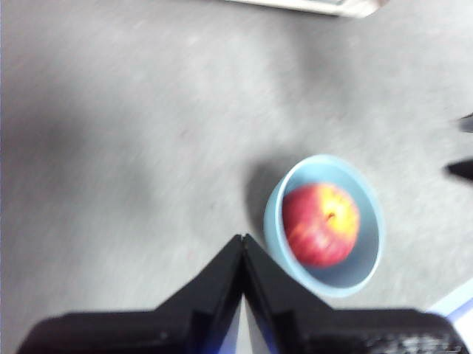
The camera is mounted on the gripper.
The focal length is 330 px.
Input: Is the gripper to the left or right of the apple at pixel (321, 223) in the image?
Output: left
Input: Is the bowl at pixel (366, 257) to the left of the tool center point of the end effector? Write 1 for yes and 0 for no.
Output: 0
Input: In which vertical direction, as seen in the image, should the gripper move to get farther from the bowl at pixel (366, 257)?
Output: up
